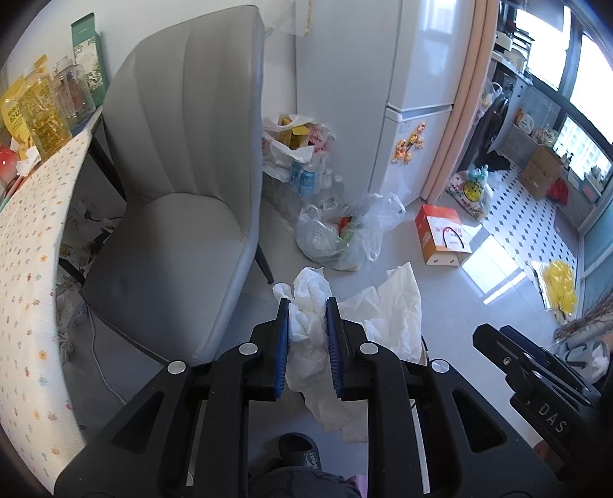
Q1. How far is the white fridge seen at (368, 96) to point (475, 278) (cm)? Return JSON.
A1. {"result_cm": 92.1}

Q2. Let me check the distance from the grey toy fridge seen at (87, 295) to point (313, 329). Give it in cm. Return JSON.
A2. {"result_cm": null}

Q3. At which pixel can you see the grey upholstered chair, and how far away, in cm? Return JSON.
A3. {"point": [180, 184], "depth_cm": 55.4}

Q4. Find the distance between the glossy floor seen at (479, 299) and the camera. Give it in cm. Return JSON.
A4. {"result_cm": 84.5}

